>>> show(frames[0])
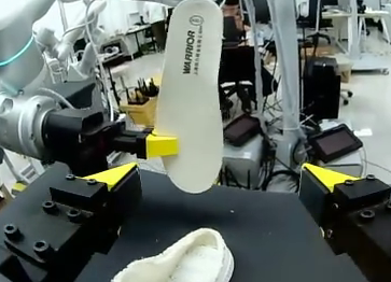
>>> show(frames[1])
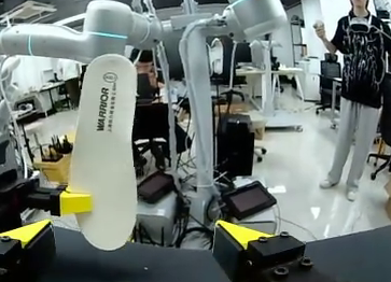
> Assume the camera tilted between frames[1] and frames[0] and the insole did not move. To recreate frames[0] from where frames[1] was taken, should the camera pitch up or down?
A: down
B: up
A
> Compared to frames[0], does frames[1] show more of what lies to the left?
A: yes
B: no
B
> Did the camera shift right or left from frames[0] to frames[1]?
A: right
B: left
A
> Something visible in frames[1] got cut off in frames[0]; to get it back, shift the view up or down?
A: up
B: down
A
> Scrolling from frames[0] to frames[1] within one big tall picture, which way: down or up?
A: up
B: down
A
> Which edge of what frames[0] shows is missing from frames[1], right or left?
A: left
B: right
A
